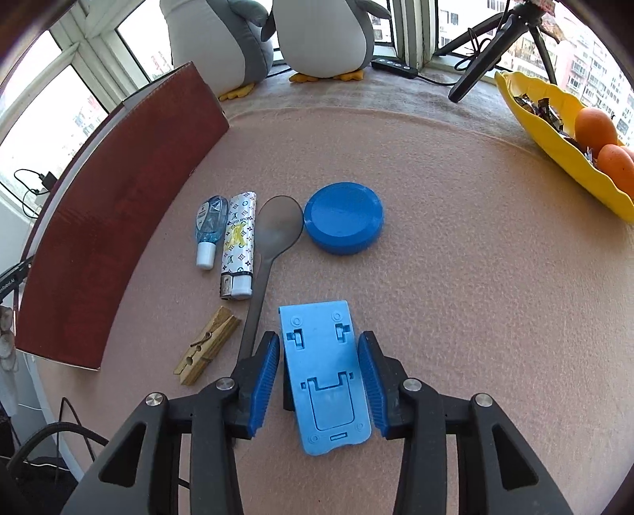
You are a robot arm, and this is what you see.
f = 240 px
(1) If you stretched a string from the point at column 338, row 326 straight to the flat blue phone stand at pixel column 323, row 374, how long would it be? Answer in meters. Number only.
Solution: 0.025
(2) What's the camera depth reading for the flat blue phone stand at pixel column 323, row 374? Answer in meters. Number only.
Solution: 0.106
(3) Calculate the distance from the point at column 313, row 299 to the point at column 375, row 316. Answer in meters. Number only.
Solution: 0.037
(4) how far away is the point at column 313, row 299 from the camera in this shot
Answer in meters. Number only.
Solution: 0.142
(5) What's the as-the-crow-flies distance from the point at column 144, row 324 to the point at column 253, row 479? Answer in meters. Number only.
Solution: 0.144
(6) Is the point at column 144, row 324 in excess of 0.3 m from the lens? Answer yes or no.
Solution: No.
